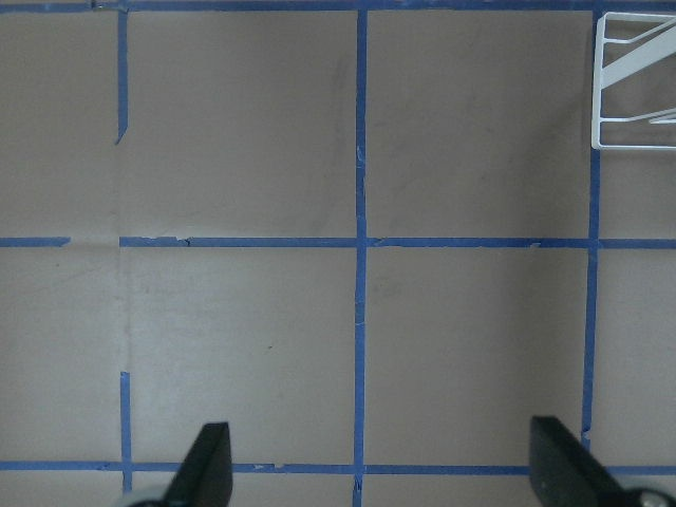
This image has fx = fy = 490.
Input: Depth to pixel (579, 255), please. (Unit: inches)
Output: Roughly 19.8 in.
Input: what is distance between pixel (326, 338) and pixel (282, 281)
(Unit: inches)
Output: Roughly 3.0 in.
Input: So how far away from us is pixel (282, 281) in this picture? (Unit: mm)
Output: Roughly 508 mm.
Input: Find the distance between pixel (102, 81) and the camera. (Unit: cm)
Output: Roughly 49.9 cm.
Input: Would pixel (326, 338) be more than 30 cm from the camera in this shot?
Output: Yes.
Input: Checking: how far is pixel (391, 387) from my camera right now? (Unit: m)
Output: Roughly 0.513 m.
